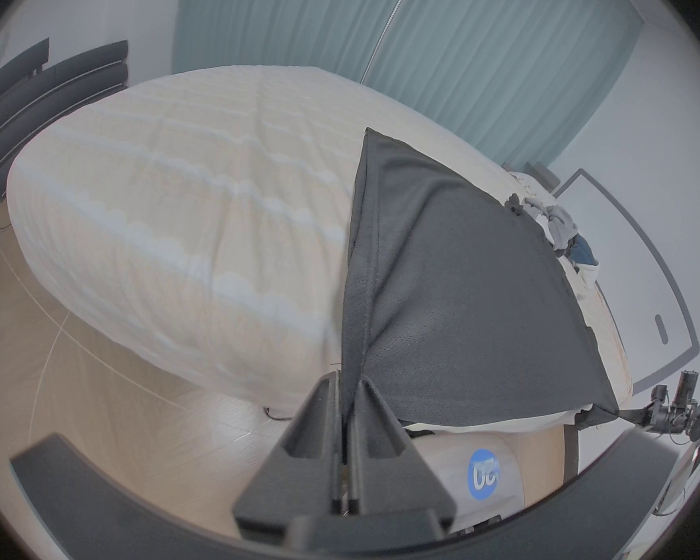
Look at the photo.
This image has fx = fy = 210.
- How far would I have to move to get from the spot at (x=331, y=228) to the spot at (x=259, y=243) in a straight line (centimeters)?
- About 6.0 centimeters.
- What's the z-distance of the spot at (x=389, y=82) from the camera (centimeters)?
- About 106.5 centimeters.
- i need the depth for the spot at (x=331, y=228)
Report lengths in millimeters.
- About 165 millimeters.
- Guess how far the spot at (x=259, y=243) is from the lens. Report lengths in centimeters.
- About 13.1 centimeters.
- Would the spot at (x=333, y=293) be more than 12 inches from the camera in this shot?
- Nope.
